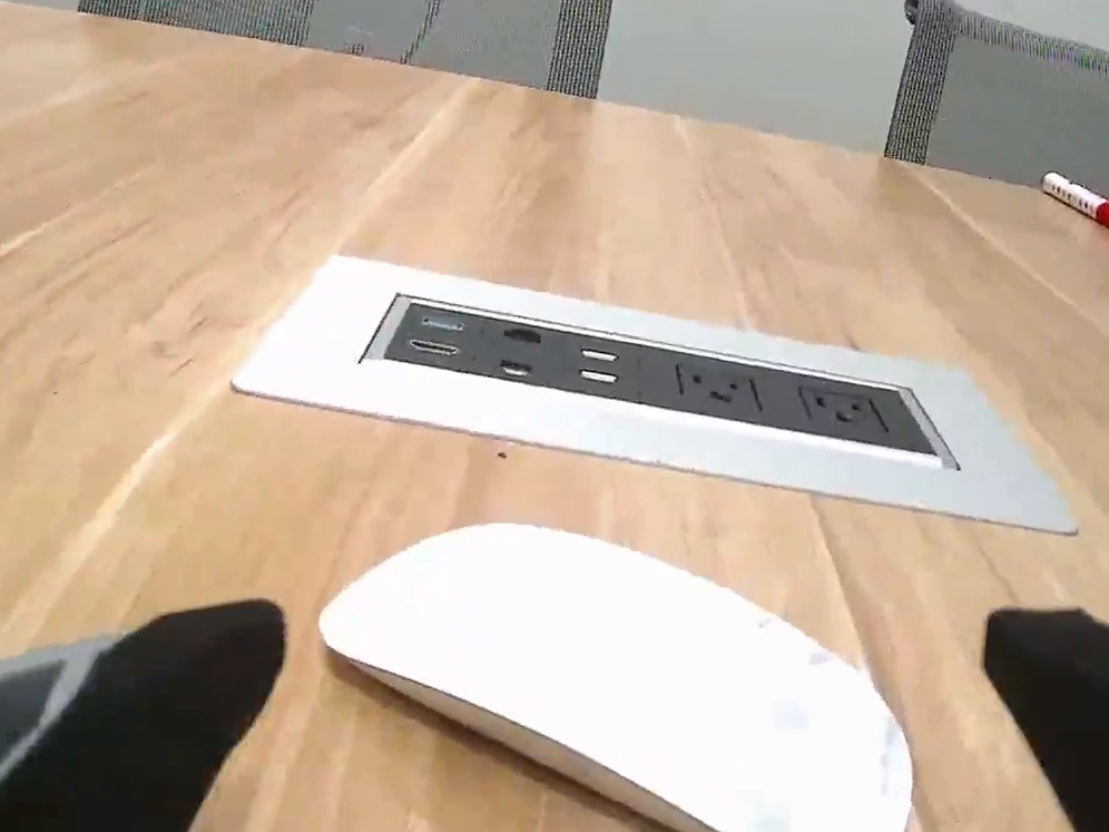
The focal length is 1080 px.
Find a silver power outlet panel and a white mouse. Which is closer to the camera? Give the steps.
Silver power outlet panel: at (655, 389), depth ≈ 34.6 cm
White mouse: at (617, 704), depth ≈ 18.0 cm
Comparison: 18.0 < 34.6
Answer: white mouse
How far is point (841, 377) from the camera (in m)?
0.394
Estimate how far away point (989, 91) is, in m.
0.983
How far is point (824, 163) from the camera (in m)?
0.830
